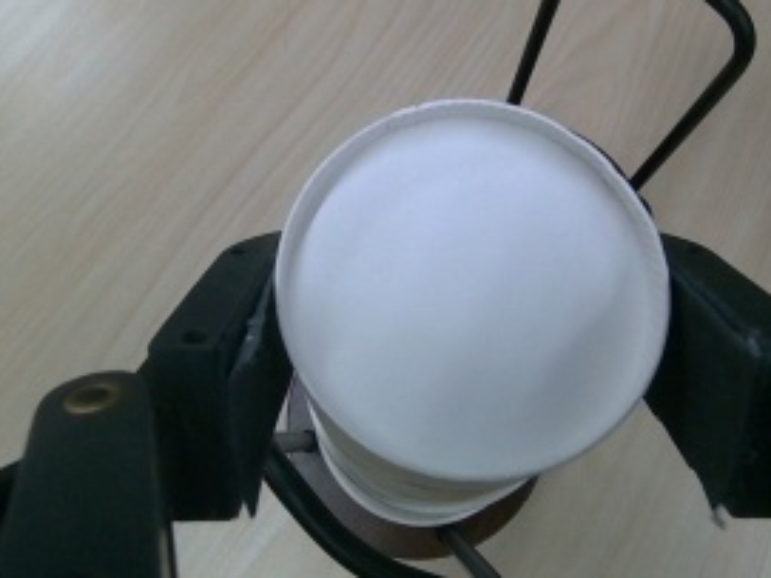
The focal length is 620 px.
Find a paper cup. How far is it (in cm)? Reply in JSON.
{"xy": [473, 271], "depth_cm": 8.0}
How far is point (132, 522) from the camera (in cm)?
5.1
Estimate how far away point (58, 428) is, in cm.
6.2
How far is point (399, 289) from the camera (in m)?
0.080
